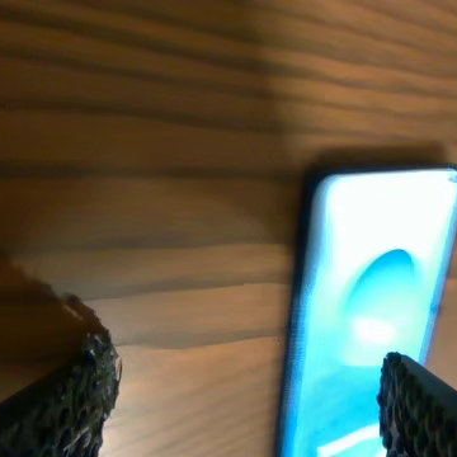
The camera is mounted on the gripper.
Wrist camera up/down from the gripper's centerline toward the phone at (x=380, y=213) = Up.
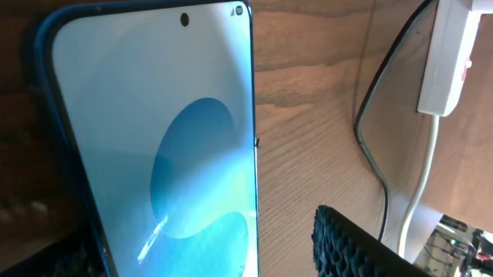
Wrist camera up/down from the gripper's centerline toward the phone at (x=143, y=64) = Up.
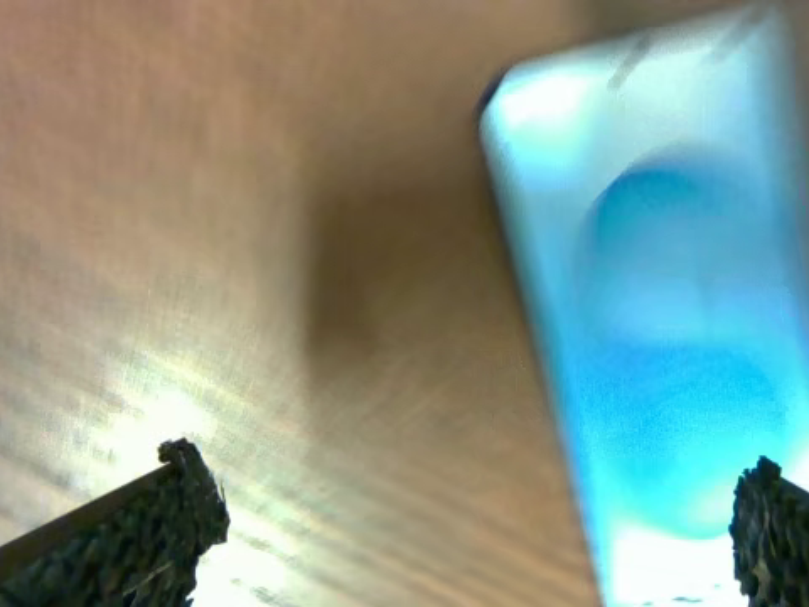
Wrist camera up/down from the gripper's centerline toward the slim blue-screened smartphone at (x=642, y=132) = Up.
